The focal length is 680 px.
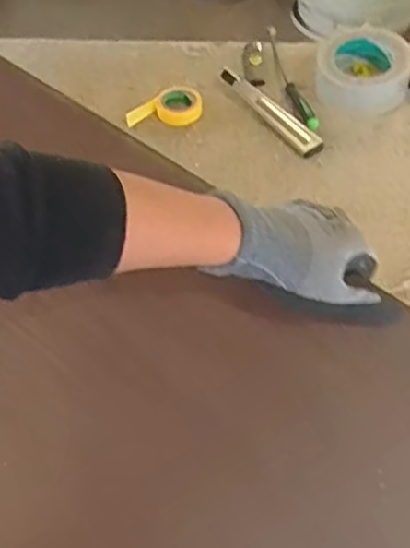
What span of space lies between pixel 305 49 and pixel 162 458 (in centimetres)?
62.7

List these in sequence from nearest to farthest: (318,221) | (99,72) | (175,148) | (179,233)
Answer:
(179,233), (318,221), (175,148), (99,72)

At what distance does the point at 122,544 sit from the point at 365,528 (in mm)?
217

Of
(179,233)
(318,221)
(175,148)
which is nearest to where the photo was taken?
(179,233)

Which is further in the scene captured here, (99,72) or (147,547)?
(99,72)

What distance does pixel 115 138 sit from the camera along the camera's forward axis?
656 millimetres

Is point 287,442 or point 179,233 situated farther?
point 287,442

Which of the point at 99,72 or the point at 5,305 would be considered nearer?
the point at 5,305

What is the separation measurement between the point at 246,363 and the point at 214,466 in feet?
0.309

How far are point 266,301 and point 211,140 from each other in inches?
13.67

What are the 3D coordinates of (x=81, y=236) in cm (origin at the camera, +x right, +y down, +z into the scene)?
(-7.2, -2.1, 39.6)

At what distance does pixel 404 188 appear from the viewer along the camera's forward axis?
81.4 cm

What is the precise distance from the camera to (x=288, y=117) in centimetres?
89.7

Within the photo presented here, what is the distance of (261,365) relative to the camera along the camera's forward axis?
57.5 centimetres

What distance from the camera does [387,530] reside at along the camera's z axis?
597 mm

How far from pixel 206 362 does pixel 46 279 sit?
8.14 inches

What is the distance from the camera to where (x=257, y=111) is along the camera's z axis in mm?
899

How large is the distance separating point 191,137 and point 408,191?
0.885 feet

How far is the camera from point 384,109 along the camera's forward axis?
0.895 metres

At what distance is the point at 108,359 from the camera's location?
22.98 inches

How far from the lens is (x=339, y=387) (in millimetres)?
570

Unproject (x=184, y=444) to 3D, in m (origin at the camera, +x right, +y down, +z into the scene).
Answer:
(-0.017, 0.146, 0.572)

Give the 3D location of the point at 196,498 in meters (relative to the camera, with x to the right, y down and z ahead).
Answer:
(-0.007, 0.196, 0.578)
